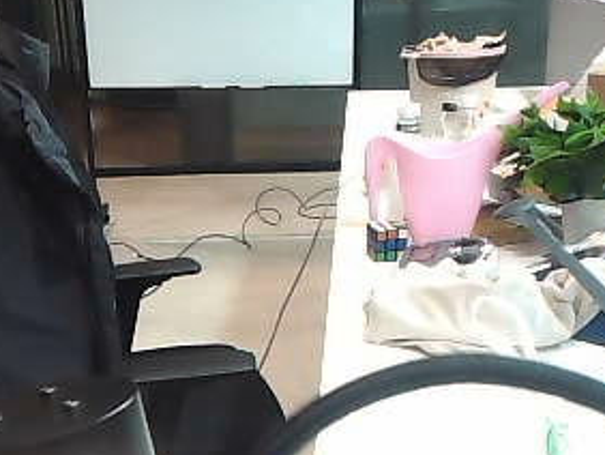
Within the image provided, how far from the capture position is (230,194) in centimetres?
492.0

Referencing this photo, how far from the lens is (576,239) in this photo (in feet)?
5.15

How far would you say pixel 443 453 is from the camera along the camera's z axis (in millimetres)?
1033

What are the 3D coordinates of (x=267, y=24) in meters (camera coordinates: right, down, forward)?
(-0.137, -0.773, 3.819)

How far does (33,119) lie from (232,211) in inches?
122.08

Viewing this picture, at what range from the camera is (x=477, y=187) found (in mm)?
1605

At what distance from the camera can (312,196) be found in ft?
15.82

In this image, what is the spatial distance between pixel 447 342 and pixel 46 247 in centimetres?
66.7

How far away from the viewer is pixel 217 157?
489.7 centimetres

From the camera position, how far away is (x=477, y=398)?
1160mm

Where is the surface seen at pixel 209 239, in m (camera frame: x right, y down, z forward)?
(-0.406, 0.051, 4.229)

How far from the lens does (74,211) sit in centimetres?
154.6

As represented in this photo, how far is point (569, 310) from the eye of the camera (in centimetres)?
132.0

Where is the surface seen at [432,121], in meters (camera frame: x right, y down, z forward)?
(0.291, -0.237, 2.229)

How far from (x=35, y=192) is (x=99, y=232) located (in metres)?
0.12

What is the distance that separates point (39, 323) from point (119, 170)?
11.468ft

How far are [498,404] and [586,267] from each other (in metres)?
0.29
